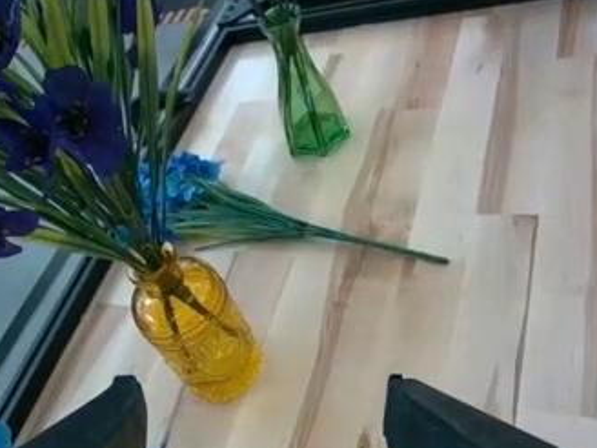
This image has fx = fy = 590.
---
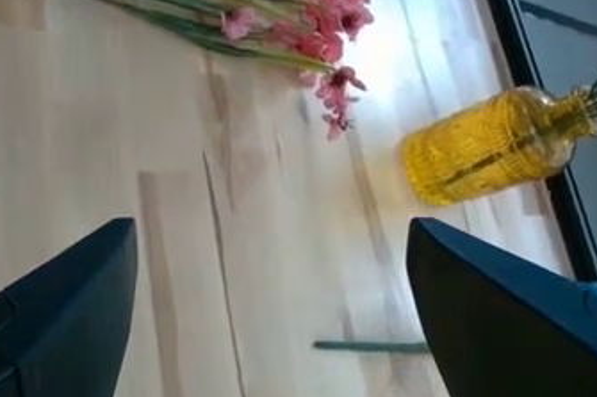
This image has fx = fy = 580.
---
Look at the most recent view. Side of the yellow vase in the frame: right.
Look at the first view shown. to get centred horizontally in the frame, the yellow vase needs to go right.
